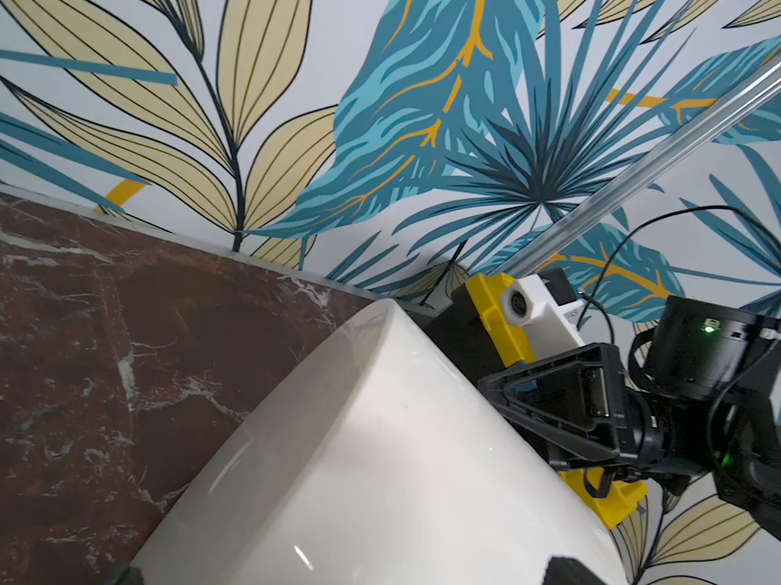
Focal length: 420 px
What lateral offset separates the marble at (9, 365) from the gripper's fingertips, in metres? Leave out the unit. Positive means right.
-0.240
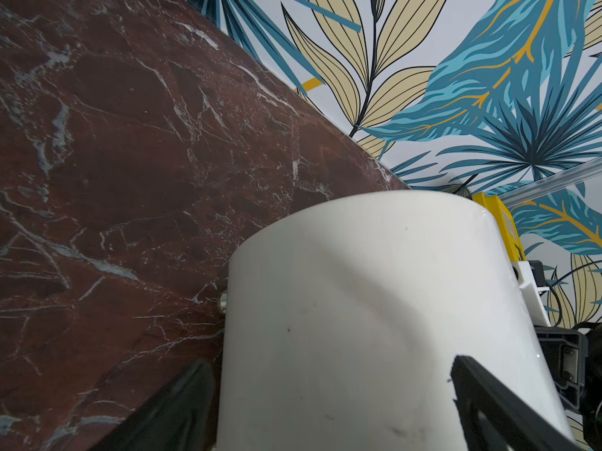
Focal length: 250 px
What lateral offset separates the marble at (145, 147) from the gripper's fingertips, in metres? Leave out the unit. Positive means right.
-0.197
